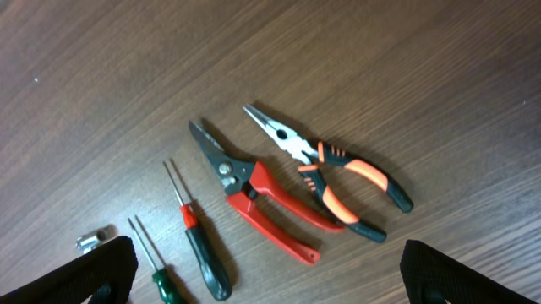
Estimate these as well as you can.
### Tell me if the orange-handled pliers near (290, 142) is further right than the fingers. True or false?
True

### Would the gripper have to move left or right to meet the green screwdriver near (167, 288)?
Left

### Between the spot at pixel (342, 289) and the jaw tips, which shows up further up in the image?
The jaw tips

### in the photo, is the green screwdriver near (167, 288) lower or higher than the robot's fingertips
Lower

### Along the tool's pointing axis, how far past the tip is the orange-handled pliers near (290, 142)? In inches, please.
Around 6 in

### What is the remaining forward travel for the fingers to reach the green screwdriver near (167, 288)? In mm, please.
Around 122 mm

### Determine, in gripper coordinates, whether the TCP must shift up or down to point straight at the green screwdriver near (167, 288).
Down

